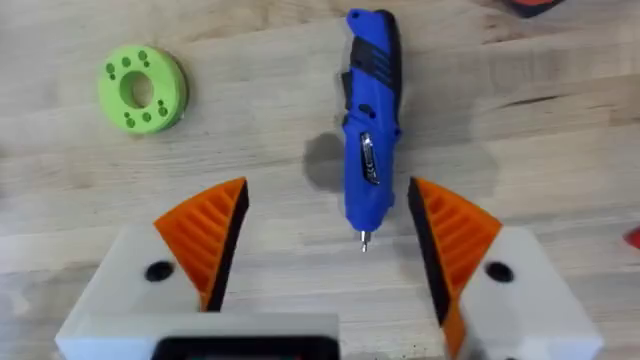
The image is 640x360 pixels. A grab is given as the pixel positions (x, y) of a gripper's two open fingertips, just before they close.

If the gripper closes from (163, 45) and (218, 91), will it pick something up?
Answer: No

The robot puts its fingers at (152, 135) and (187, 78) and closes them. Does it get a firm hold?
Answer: No

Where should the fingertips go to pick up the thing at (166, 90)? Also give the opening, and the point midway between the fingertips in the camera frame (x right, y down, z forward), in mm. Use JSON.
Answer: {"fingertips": [[147, 88], [148, 37]], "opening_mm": 52, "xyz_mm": [-183, -115, 378]}

